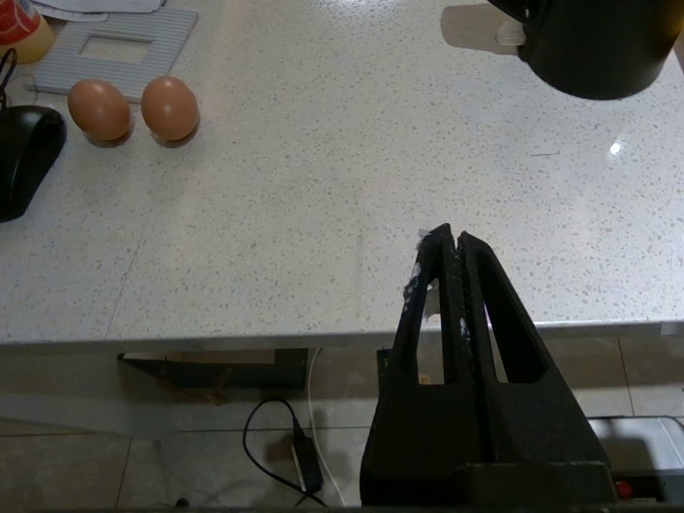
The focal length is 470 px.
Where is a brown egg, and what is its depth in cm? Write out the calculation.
Pixel: (96, 104)
Endpoints: (99, 80), (99, 140)
Size in pixels = 140 - 80 = 60 px
Real size ≈ 5.2 cm
Distance = focal length · real size / size in pixels = 470 · 5.2 / 60 = 40.7 cm
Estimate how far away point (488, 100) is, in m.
0.437
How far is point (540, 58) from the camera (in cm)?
43.2
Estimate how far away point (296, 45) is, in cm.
47.1
